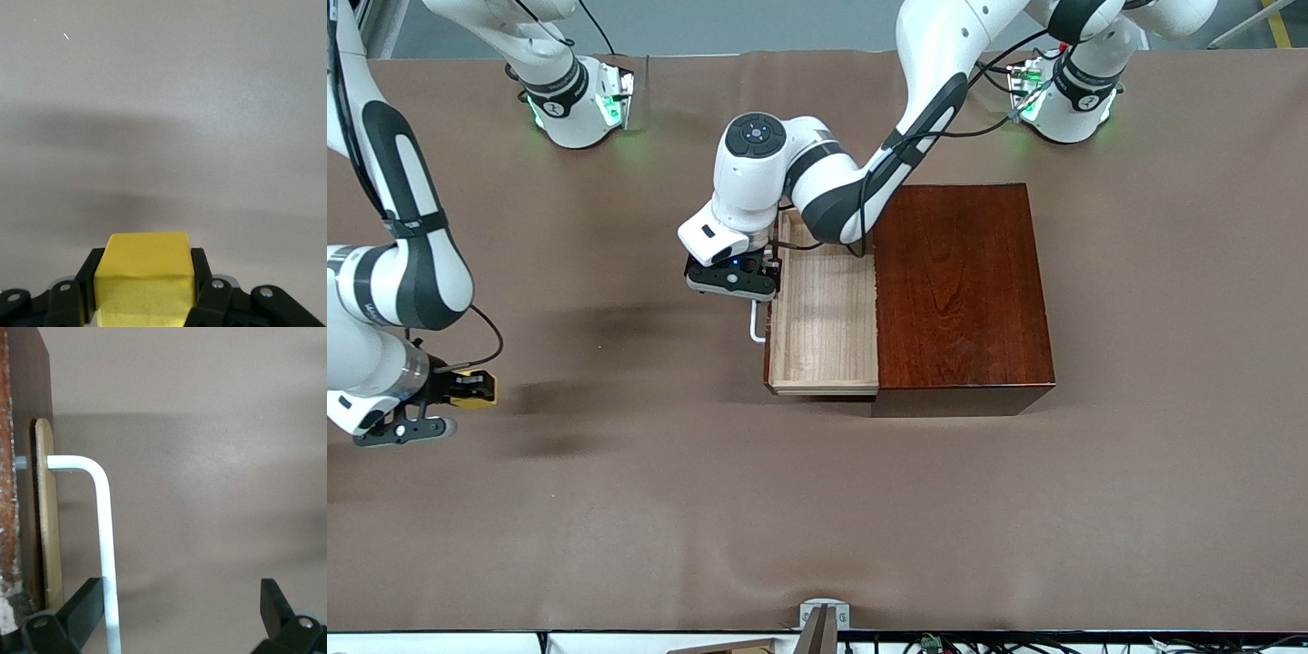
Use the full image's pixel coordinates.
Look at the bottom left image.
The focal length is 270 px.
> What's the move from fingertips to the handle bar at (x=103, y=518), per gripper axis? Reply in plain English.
The handle bar at (x=103, y=518) is 41 millimetres to the left, 51 millimetres up and 19 millimetres back.
